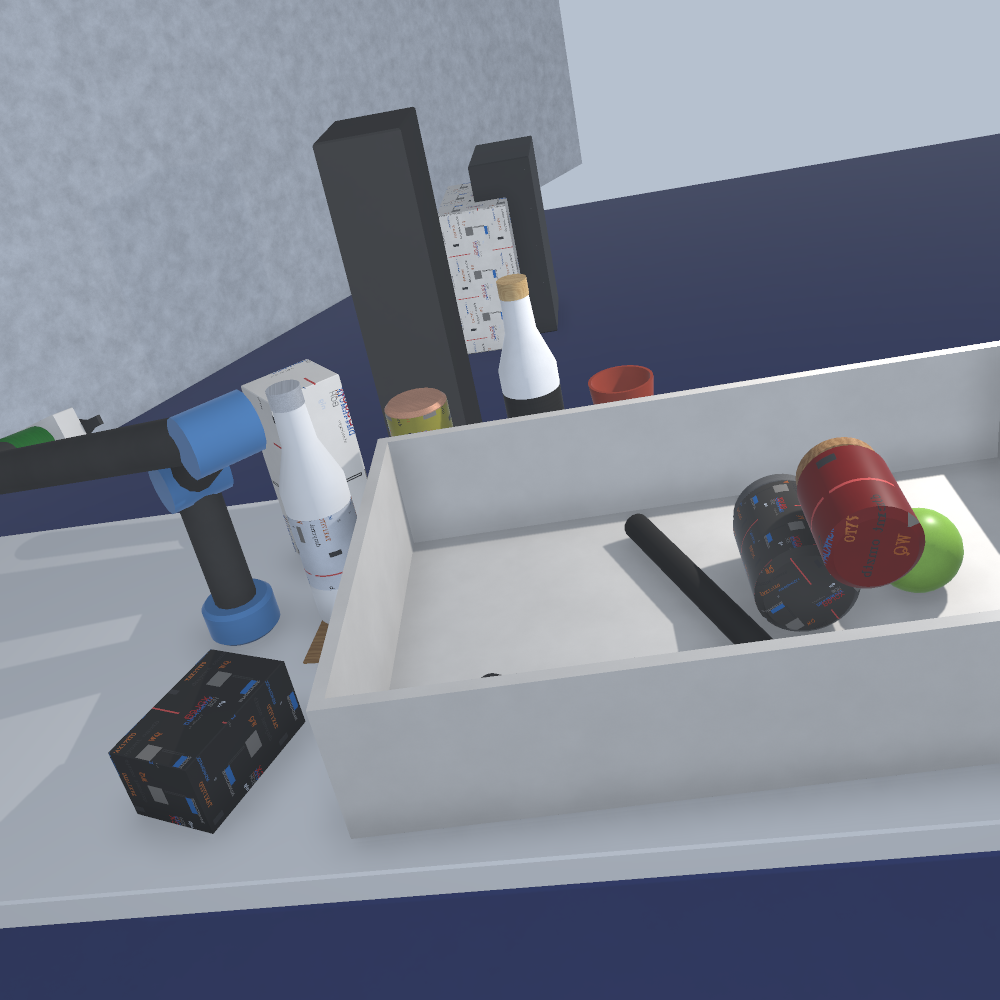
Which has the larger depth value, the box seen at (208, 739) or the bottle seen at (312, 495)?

The bottle

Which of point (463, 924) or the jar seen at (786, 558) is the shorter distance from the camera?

The jar seen at (786, 558)

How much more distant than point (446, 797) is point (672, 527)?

29.2 cm

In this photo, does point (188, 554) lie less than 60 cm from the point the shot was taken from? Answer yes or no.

No

